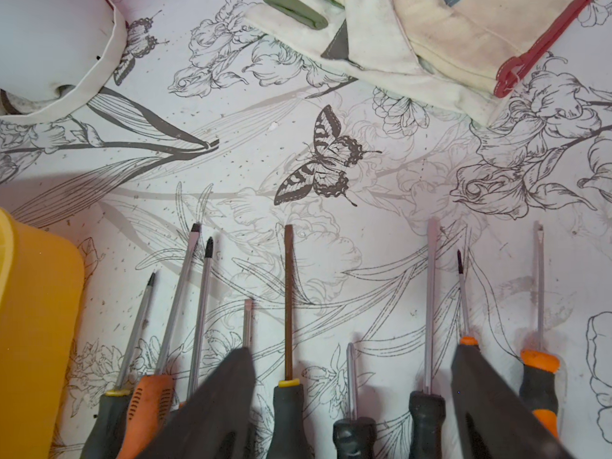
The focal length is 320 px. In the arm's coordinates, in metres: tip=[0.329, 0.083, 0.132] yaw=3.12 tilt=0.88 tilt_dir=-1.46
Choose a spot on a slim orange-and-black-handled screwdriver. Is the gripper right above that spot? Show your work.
Slim orange-and-black-handled screwdriver: at (539, 363)
Going straight down, the gripper lands at: (382, 350)
Offset right in the image ~ 0.090 m
Offset up in the image ~ -0.004 m
Image right, in the arm's axes = (cos(yaw), sin(yaw)) = (cos(3.12), sin(3.12)) = (-1.000, 0.022)
Image up, in the arm's axes = (-sin(yaw), cos(yaw)) = (-0.022, -1.000)
Move = offset right * image right + offset up * image up = 0.090 * (-1.000, 0.022) + (-0.004) * (-0.022, -1.000) = (-0.090, 0.006) m
New position = tip + move = (0.329, 0.083) + (-0.090, 0.006) = (0.239, 0.089) m
Distance to move = sqrt((-0.090)**2 + 0.006**2) = 0.090 m
Lined up (within 0.02 m)? 0.090 >= 0.02, so no
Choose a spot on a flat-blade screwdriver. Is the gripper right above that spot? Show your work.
Flat-blade screwdriver: at (426, 404)
Going straight down, the gripper lands at: (382, 350)
Offset right in the image ~ 0.026 m
Offset up in the image ~ -0.024 m
Image right, in the arm's axes = (cos(yaw), sin(yaw)) = (cos(3.12), sin(3.12)) = (-1.000, 0.022)
Image up, in the arm's axes = (-sin(yaw), cos(yaw)) = (-0.022, -1.000)
Move = offset right * image right + offset up * image up = 0.026 * (-1.000, 0.022) + (-0.024) * (-0.022, -1.000) = (-0.025, 0.025) m
New position = tip + move = (0.329, 0.083) + (-0.025, 0.025) = (0.304, 0.108) m
Distance to move = sqrt((-0.025)**2 + 0.025**2) = 0.035 m
Lined up (within 0.02 m)? 0.035 >= 0.02, so no
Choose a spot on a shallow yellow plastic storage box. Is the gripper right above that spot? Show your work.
Shallow yellow plastic storage box: at (12, 374)
Going straight down, the gripper lands at: (382, 350)
Offset right in the image ~ -0.222 m
Offset up in the image ~ -0.015 m
Image right, in the arm's axes = (cos(yaw), sin(yaw)) = (cos(3.12), sin(3.12)) = (-1.000, 0.022)
Image up, in the arm's axes = (-sin(yaw), cos(yaw)) = (-0.022, -1.000)
Move = offset right * image right + offset up * image up = -0.222 * (-1.000, 0.022) + (-0.015) * (-0.022, -1.000) = (0.222, 0.010) m
New position = tip + move = (0.329, 0.083) + (0.222, 0.010) = (0.551, 0.093) m
Distance to move = sqrt(0.222**2 + 0.010**2) = 0.222 m
Lined up (within 0.02 m)? 0.222 >= 0.02, so no
